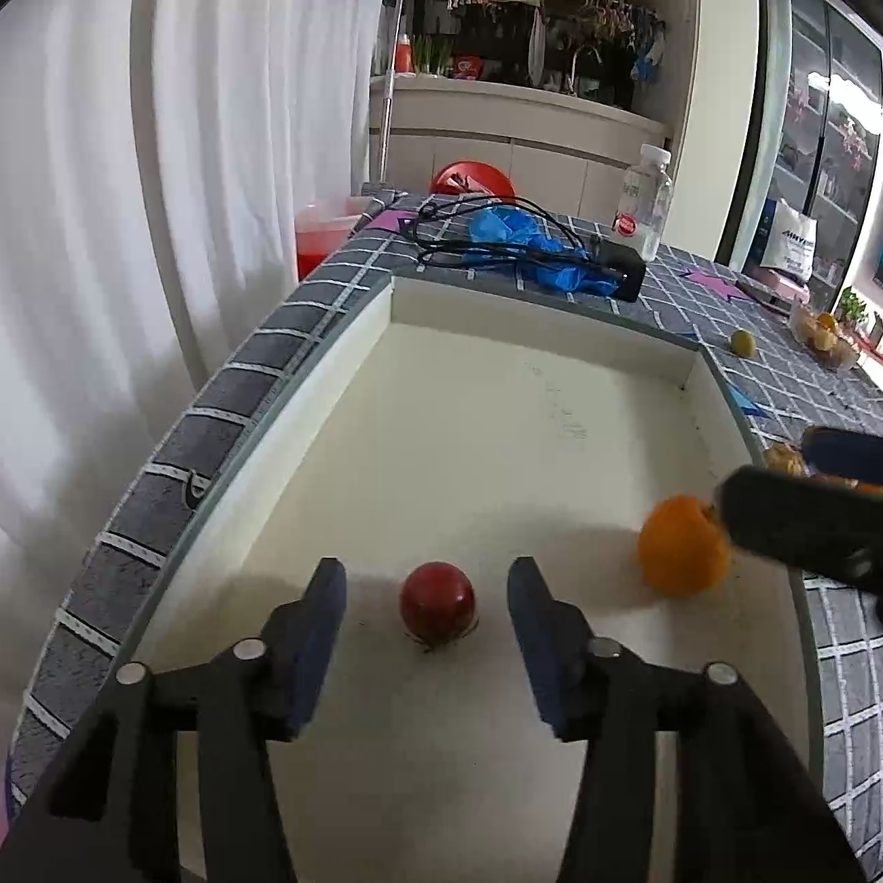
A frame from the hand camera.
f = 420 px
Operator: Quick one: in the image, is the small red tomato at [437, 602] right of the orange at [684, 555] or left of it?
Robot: left
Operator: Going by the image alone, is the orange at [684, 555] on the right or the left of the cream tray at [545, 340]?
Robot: right
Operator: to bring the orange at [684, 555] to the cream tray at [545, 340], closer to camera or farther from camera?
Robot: farther
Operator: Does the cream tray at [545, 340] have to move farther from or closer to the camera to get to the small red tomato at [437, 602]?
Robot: closer
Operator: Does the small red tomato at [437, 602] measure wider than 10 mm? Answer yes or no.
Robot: yes
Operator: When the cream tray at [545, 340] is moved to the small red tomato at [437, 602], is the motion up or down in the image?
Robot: down
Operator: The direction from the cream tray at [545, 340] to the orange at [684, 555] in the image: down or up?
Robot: down
